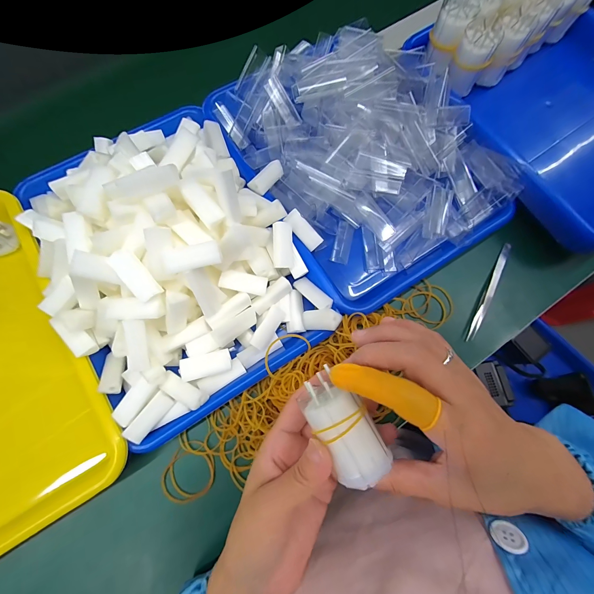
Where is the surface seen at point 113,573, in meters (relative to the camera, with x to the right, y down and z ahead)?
(-0.170, 0.256, 0.260)

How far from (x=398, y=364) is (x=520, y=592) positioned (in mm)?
143

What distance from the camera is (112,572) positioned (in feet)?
0.852

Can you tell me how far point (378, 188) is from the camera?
31.1cm

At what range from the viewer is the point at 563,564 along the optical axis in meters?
0.169

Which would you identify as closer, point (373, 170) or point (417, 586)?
point (417, 586)

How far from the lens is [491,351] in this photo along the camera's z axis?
317 mm

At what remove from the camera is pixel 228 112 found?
352mm

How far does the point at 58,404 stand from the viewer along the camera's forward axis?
40.4 cm

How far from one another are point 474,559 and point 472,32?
0.475 meters

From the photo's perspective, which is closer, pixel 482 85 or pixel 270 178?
pixel 270 178

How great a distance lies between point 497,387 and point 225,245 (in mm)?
517

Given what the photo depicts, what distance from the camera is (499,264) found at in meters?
0.336

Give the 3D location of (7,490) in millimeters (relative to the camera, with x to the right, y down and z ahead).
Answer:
(-352, 236, 341)

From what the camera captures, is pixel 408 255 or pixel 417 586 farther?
pixel 408 255

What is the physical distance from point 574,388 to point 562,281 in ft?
0.968

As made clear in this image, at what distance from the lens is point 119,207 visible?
236mm

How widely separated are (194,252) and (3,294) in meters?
0.294

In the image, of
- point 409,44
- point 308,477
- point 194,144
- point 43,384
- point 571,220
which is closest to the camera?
point 308,477

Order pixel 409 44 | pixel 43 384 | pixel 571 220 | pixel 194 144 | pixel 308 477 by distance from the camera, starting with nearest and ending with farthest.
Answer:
pixel 308 477 < pixel 194 144 < pixel 571 220 < pixel 409 44 < pixel 43 384

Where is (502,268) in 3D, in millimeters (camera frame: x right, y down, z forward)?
(243, -34, 332)

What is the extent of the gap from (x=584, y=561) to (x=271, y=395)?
0.233 metres

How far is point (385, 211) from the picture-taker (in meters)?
0.324
